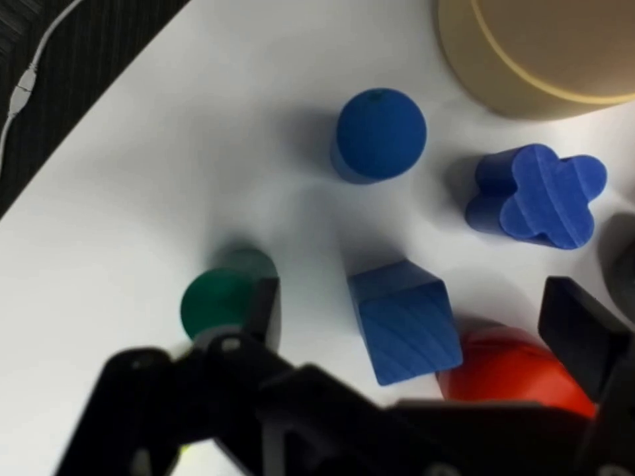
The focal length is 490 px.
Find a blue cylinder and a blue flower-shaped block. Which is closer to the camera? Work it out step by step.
Blue cylinder: at (382, 135), depth ~ 15.5 cm
Blue flower-shaped block: at (552, 197), depth ~ 17.9 cm
Compare the depths: 15.5 < 17.9
Answer: blue cylinder
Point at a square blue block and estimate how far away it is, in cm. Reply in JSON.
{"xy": [413, 337], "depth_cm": 16.3}
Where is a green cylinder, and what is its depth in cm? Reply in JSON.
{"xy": [215, 305], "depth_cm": 16.2}
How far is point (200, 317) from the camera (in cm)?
16.3
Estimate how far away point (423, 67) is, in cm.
21.3
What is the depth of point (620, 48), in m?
0.133
